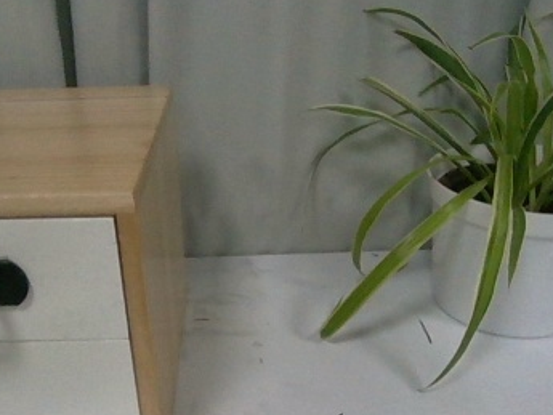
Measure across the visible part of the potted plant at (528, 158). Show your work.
Real size ~ 28.3 cm
Edge pixels: (528, 16), (530, 334)
Size in the image = sqrt((530 - 528)**2 + (334 - 16)**2) = 318 px
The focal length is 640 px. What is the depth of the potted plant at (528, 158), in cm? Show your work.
Distance from the camera = focal length * real size / size in the image = 640 * 28.3 / 318 = 57.0 cm
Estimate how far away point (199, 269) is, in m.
0.690
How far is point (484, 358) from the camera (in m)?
0.545
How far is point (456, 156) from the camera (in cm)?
54.2
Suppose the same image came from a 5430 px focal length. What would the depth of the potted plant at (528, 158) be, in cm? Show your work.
Distance from the camera = focal length * real size / size in the image = 5430 * 28.3 / 318 = 483.2 cm
